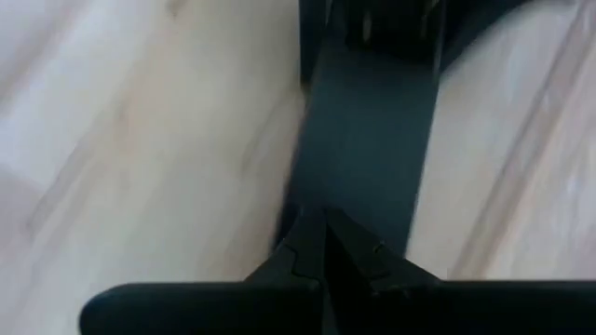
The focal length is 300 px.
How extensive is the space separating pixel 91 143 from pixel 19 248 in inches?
2.34

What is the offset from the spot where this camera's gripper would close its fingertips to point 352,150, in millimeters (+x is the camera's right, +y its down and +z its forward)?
(12, -26, 13)

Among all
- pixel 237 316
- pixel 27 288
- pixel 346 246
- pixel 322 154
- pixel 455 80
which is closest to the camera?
pixel 237 316

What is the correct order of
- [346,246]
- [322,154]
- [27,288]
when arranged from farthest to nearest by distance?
[27,288]
[322,154]
[346,246]

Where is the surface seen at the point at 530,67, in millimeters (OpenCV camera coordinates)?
(146, -63, 187)

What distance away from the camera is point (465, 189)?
171 millimetres

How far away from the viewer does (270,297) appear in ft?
0.114

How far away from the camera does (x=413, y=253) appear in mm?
163

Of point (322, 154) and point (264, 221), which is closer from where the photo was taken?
point (322, 154)

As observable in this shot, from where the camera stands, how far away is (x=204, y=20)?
16.9 cm

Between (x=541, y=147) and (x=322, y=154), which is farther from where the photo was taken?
(x=541, y=147)

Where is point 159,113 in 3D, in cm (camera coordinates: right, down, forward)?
(-7.2, -2.9, 15.9)

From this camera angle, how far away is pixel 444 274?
163mm

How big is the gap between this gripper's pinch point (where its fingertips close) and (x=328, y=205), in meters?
0.012

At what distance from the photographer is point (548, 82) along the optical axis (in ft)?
0.612

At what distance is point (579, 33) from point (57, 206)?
0.322 metres

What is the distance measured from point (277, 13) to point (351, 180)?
113 mm

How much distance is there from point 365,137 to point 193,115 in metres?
0.092

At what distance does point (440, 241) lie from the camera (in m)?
0.166

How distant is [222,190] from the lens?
157mm

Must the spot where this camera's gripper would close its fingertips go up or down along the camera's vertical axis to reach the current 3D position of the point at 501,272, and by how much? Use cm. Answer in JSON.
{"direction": "down", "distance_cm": 3.9}

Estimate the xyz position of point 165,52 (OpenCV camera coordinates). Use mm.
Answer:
(-71, -63, 164)

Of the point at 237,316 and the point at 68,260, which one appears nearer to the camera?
the point at 237,316

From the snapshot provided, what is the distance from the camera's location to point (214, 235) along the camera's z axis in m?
0.153

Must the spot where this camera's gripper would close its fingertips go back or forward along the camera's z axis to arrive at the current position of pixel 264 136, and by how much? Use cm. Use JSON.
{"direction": "forward", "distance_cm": 5.4}

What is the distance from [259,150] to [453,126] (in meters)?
0.113

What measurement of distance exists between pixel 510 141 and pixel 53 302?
10.15 inches
